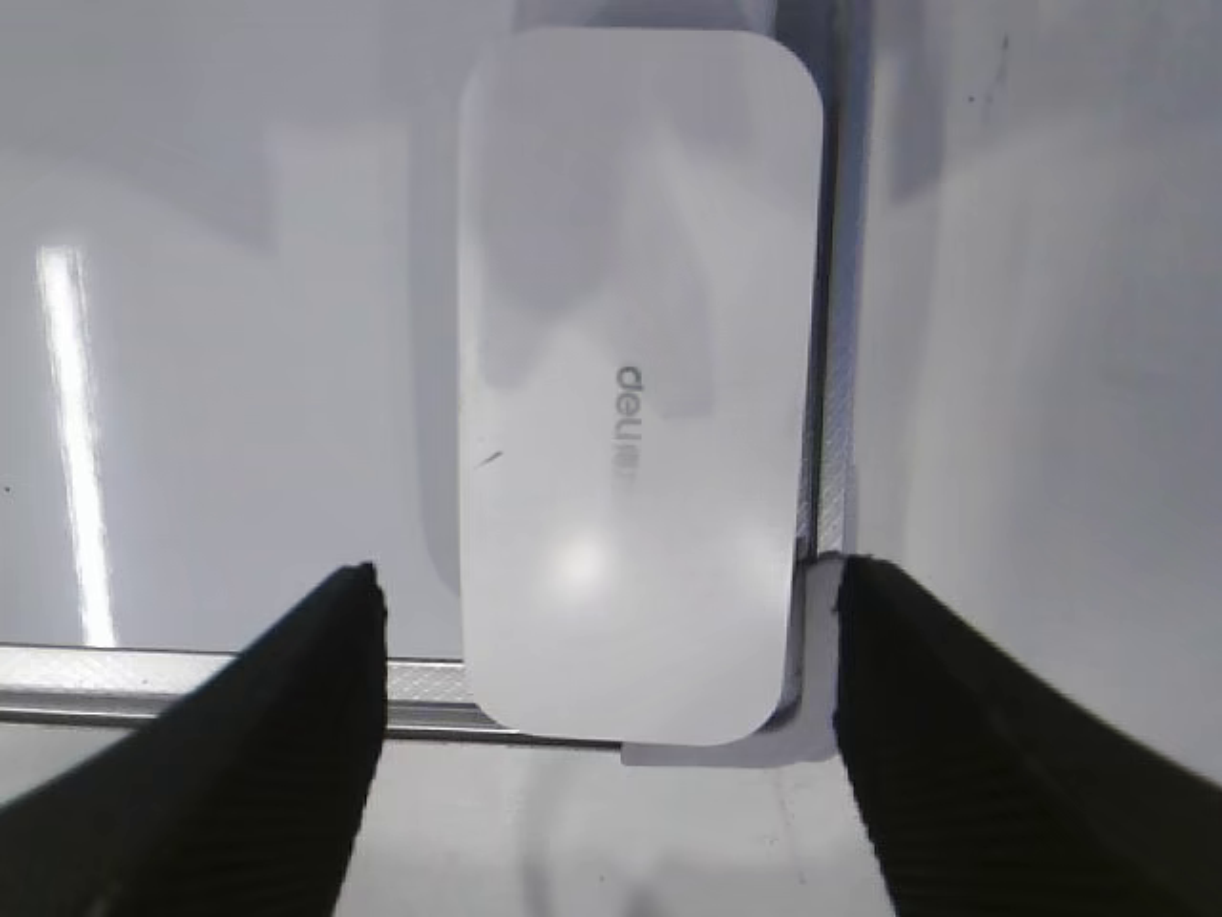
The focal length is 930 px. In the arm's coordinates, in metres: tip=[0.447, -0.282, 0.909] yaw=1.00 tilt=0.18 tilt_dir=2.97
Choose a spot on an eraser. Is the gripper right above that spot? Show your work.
Eraser: at (631, 383)
Spot straight below the gripper: (620, 498)
Error right in the picture ≈ 0.002 m
Error up in the picture ≈ 0.021 m
Picture right, in the arm's axes = (cos(yaw), sin(yaw)) = (cos(1.00), sin(1.00)) = (0.540, 0.841)
Picture up, in the arm's axes = (-sin(yaw), cos(yaw)) = (-0.841, 0.540)
Move = error right × picture right + error up × picture up = 0.002 × (0.540, 0.841) + 0.021 × (-0.841, 0.540) = (-0.017, 0.013) m
Target = tip + move = (0.447, -0.282) + (-0.017, 0.013) = (0.430, -0.269) m
Length of the move = √((-0.017)² + 0.013²) = 0.021 m
Lined up (within 0.02 m)? 0.021 ≥ 0.02, so no
